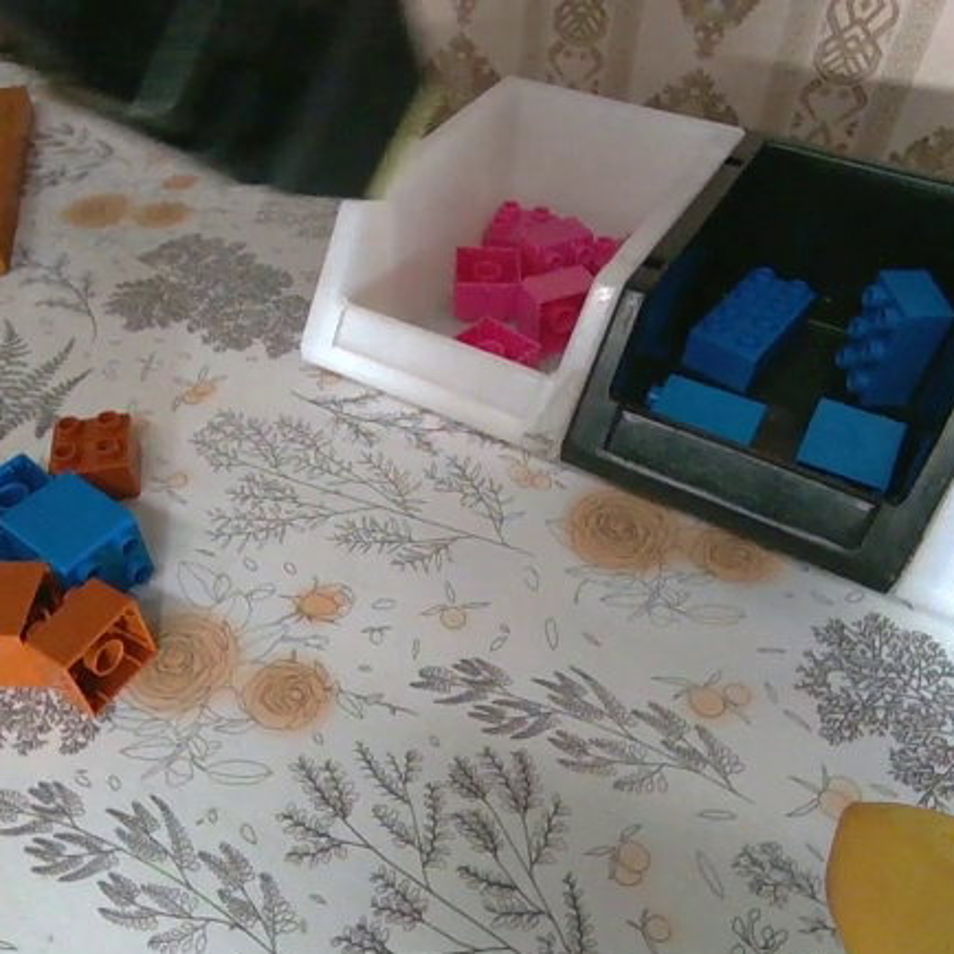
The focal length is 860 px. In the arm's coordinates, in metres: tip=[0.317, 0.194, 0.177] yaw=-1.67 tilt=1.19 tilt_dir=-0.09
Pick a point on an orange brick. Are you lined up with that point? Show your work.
Orange brick: pixel (95, 642)
Where the gripper would land if lowered straight down: below the picture
Offset right in the picture ≈ -0.102 m
Offset up in the picture ≈ 0.128 m
Picture right, in the arm's axes = (cos(yaw), sin(yaw)) = (cos(-1.67), sin(-1.67)) = (-0.099, -0.995)
Picture up, in the arm's axes = (-sin(yaw), cos(yaw)) = (0.995, -0.099)
Move = offset right × picture right + offset up × picture up = -0.102 × (-0.099, -0.995) + 0.128 × (0.995, -0.099) = (0.137, 0.089) m
Goal = tip + move = (0.317, 0.194) + (0.137, 0.089) = (0.454, 0.283) m
Distance to move = √(0.137² + 0.089²) = 0.163 m
Lined up (within 0.02 m)? 0.163 ≥ 0.02, so no
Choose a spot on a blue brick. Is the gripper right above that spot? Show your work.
Blue brick: pixel (735, 339)
Where the gripper would land if lowered straight down: below the picture
Offset right in the picture ≈ 0.147 m
Offset up in the picture ≈ 0.273 m
Picture right, in the arm's axes = (cos(yaw), sin(yaw)) = (cos(-1.67), sin(-1.67)) = (-0.099, -0.995)
Picture up, in the arm's axes = (-sin(yaw), cos(yaw)) = (0.995, -0.099)
Move = offset right × picture right + offset up × picture up = 0.147 × (-0.099, -0.995) + 0.273 × (0.995, -0.099) = (0.257, -0.173) m
Goal = tip + move = (0.317, 0.194) + (0.257, -0.173) = (0.574, 0.021) m
Distance to move = √(0.257² + (-0.173)²) = 0.310 m
Lined up (within 0.02 m)? 0.310 ≥ 0.02, so no
